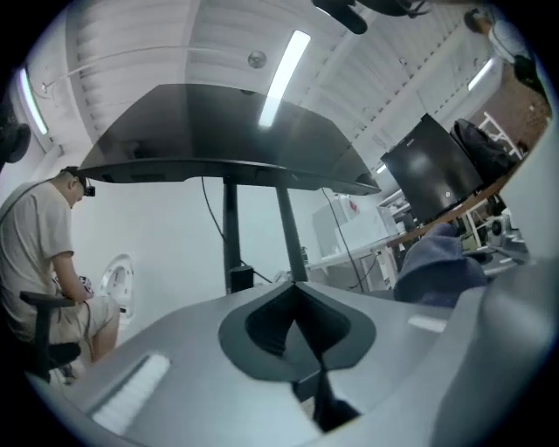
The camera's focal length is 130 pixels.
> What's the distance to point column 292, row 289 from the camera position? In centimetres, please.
10 centimetres
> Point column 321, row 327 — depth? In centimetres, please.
7 centimetres
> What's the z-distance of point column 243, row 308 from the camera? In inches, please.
3 inches
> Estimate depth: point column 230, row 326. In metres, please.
0.05 metres
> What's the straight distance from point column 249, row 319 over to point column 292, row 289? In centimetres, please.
4 centimetres
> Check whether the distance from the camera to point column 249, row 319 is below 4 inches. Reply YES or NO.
YES
